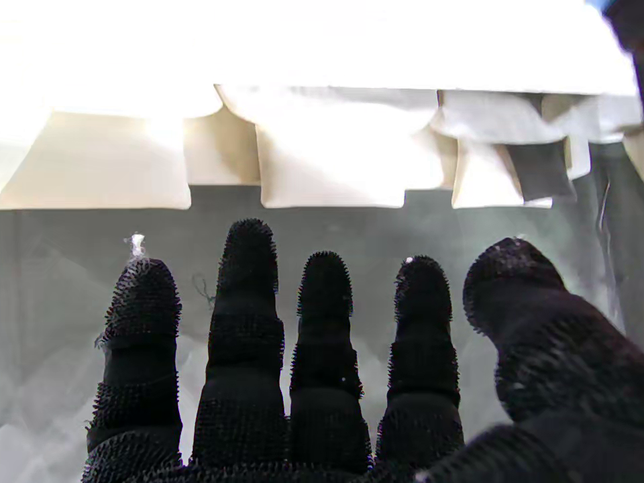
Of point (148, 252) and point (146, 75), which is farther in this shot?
point (148, 252)

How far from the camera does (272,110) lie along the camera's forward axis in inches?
24.99

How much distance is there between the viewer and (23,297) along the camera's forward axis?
0.48 metres

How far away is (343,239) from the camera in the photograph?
70.7 cm

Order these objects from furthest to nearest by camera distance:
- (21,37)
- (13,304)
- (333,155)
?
(333,155), (13,304), (21,37)

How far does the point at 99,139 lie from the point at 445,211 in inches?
26.34

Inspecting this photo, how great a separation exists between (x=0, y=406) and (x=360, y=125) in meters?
0.71

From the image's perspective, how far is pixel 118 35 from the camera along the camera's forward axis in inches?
11.84

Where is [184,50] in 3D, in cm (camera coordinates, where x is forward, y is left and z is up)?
(33.9, 12.8, 17.8)

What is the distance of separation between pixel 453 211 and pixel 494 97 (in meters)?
0.28

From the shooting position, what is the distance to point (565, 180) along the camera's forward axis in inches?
36.76

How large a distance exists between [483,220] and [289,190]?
1.533 feet

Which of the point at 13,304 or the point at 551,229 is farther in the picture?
the point at 551,229

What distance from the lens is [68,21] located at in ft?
0.89

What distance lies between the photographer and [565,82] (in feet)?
1.77

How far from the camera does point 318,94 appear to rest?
660 millimetres

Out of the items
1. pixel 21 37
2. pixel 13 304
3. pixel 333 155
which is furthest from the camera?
pixel 333 155

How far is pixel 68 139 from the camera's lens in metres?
0.53

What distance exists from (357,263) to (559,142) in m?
0.65

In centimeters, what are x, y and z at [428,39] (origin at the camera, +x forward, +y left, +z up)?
(36.6, -10.6, 19.9)

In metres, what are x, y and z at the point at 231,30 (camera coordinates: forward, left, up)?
(0.310, 0.077, 0.179)

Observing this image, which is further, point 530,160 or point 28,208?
point 530,160

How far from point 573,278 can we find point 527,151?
342 mm
